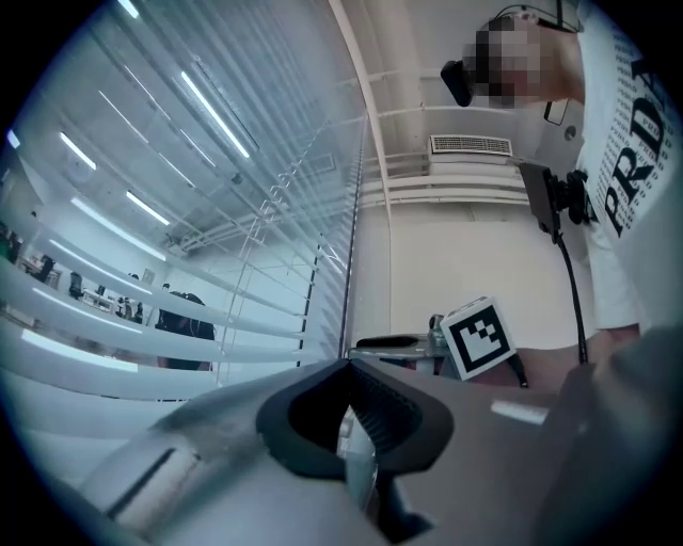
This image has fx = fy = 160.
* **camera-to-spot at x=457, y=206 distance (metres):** 1.81
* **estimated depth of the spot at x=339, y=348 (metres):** 0.21
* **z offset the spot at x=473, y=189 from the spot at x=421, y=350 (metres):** 1.23
